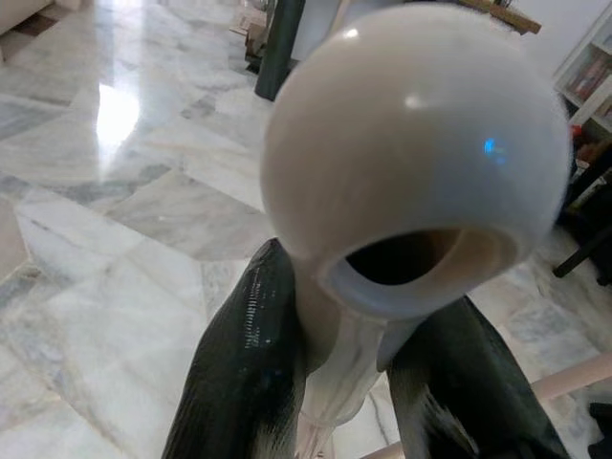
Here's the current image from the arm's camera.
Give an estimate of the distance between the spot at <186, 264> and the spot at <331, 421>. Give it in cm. 93.0 centimetres
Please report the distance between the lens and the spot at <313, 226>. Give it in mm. 63 millimetres
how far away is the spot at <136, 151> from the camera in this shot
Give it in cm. 120.0 centimetres
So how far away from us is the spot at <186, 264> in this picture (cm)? 98.0 centimetres
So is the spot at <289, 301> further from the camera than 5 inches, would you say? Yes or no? no
